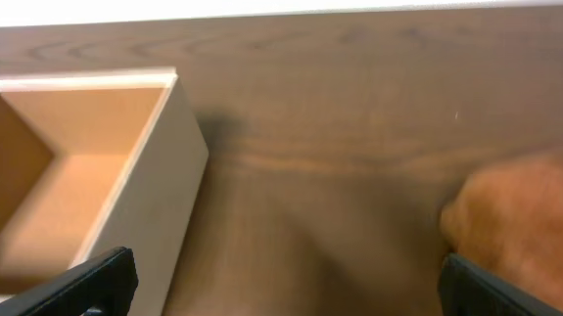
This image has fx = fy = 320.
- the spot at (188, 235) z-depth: 11 inches.
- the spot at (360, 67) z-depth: 16 inches.
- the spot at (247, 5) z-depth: 21 inches.
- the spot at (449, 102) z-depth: 14 inches.
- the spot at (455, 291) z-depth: 3 inches.
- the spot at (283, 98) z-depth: 15 inches.
